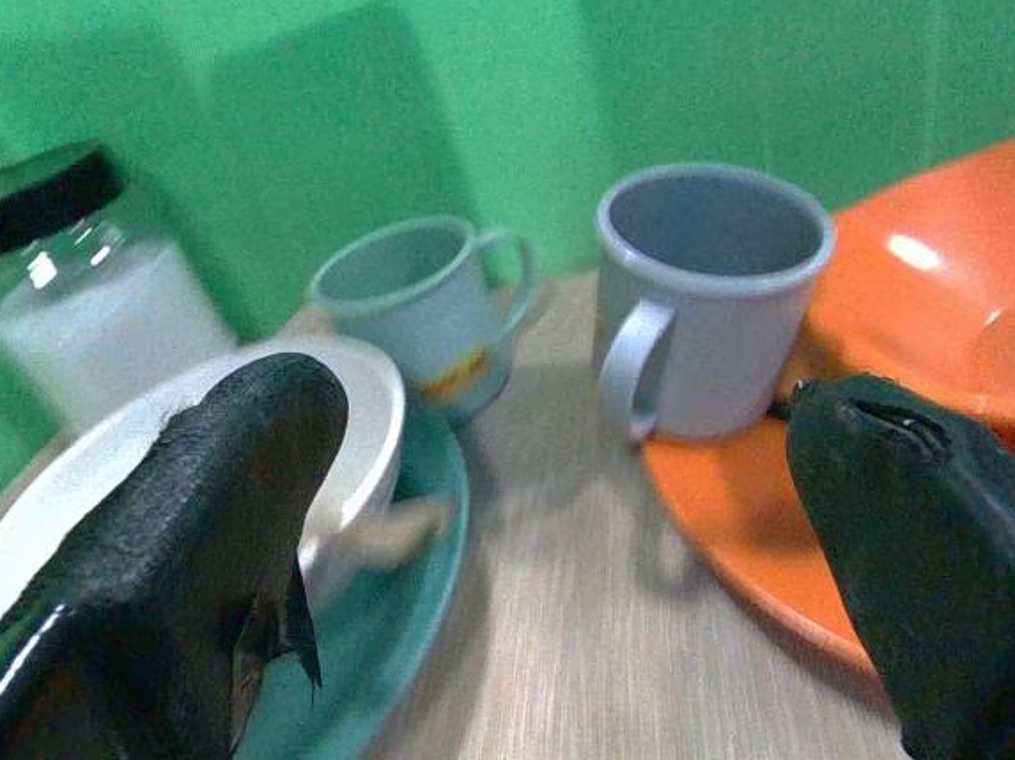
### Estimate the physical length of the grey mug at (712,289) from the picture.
~11 cm

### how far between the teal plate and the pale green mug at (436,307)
~13 cm

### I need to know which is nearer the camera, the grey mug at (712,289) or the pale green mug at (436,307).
the grey mug

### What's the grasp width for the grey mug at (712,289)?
~7 cm

